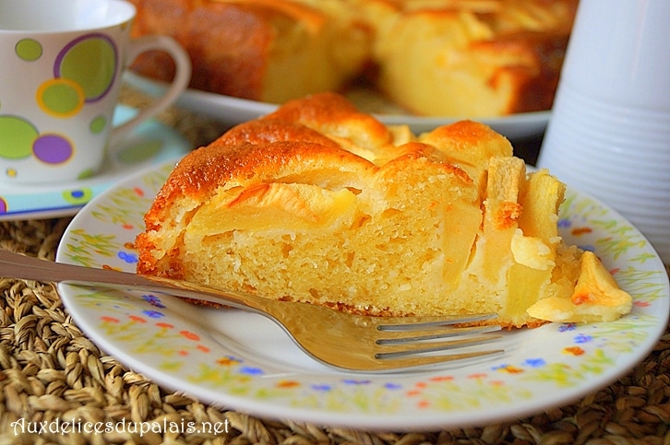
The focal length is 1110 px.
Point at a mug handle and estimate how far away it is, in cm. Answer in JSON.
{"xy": [171, 89], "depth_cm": 36.5}
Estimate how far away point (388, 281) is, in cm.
28.2
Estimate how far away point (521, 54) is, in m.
0.386
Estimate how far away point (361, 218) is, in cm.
27.8
